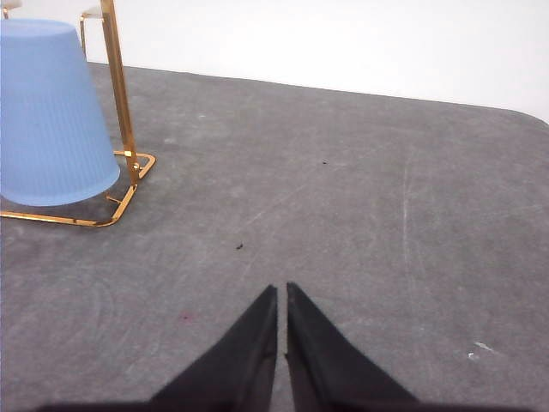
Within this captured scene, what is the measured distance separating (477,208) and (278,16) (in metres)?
0.433

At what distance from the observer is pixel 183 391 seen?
0.069 meters

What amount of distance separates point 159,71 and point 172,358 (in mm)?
577

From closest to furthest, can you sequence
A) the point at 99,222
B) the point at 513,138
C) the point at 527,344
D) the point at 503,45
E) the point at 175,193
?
the point at 527,344
the point at 99,222
the point at 175,193
the point at 513,138
the point at 503,45

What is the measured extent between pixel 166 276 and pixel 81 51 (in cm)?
16.4

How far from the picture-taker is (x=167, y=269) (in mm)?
287

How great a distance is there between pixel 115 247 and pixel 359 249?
0.196 meters

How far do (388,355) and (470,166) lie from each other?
321 millimetres

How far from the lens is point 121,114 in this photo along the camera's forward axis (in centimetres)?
32.4

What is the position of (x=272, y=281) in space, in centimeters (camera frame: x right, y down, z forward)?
(-0.7, 5.7, 28.6)

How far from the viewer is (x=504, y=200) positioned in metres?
0.415

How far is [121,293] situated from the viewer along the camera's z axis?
0.864 feet

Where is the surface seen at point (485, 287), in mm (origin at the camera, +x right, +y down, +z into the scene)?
(157, 63, 301)

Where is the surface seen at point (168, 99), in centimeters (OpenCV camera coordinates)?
(-16.7, -15.4, 57.2)

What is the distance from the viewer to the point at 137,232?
318 mm

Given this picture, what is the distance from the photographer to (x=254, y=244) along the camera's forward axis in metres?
0.319

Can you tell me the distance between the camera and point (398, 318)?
0.876 feet

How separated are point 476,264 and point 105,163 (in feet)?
0.997

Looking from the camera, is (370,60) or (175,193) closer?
(175,193)

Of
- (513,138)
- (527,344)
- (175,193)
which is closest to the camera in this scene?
(527,344)

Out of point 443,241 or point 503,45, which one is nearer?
point 443,241

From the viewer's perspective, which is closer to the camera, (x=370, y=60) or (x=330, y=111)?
(x=330, y=111)

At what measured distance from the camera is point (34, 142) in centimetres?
24.8
